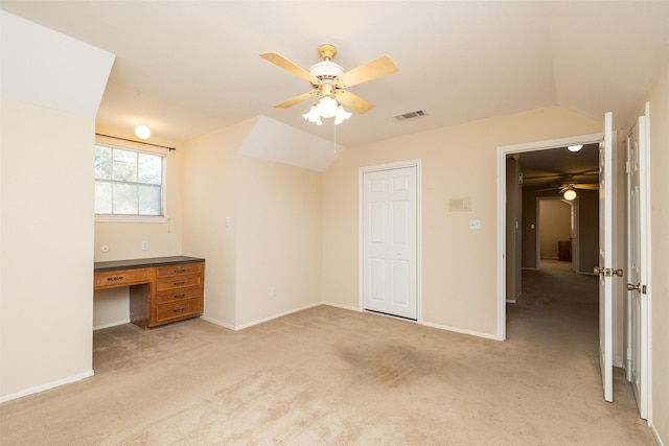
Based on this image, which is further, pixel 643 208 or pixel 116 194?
pixel 116 194

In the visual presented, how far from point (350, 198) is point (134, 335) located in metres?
3.31

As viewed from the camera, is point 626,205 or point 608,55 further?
point 626,205

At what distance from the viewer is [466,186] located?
3748 mm

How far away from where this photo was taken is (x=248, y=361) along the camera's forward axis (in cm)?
291

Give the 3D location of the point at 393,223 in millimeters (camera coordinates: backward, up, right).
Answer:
(-4414, 0, 837)

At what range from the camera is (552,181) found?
789 cm

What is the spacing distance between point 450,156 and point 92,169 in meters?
3.72

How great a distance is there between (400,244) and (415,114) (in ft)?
5.76

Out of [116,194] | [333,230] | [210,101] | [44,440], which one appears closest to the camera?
[44,440]

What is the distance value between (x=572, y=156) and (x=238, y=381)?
6055mm

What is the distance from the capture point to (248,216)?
399 centimetres

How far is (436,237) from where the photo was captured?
3967 mm

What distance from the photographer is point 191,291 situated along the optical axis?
412 centimetres

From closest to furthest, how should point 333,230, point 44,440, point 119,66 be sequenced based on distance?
1. point 44,440
2. point 119,66
3. point 333,230

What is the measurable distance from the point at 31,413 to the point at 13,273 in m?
0.98

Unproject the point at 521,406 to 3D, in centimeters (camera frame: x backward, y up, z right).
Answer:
(-219, -129, 131)

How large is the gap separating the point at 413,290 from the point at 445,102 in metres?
2.38

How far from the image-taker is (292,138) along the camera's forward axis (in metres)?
4.16

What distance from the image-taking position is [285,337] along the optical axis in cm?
354

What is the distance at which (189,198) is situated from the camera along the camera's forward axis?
14.9 ft

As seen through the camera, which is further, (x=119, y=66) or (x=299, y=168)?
(x=299, y=168)

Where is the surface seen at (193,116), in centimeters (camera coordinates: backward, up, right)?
(-357, 122, -161)
